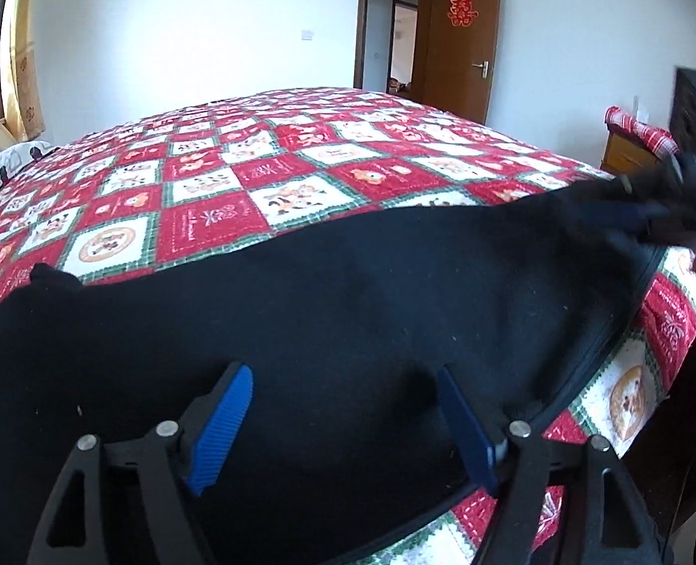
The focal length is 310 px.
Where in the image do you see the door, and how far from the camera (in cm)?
(466, 43), 186.2 cm

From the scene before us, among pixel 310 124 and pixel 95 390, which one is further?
pixel 310 124

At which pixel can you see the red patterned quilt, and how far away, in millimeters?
(212, 217), 227 millimeters

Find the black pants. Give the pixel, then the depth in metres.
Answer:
(302, 307), 0.137 metres

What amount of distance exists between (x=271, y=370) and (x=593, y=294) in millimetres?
193

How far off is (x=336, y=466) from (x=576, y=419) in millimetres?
132

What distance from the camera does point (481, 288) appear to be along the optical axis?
15.7cm

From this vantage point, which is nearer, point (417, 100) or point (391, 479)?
point (391, 479)

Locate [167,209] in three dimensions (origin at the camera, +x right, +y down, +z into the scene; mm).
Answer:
(-165, -68, 239)

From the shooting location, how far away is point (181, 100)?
1653 mm

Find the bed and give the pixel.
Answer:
(262, 182)

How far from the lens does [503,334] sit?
0.140 meters

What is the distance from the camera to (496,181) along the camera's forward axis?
29.7 centimetres

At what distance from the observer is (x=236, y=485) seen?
8.3 cm

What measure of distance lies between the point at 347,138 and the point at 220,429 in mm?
453

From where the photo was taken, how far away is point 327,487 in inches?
3.50

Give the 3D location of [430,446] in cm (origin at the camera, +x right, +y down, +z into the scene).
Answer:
(3.2, 6.3, 10.2)

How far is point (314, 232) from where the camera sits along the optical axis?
167 mm

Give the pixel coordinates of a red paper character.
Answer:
(462, 12)

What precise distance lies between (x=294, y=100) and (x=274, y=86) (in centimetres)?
136.3

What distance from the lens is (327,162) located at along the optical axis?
1.071 ft

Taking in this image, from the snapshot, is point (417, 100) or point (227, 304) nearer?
point (227, 304)
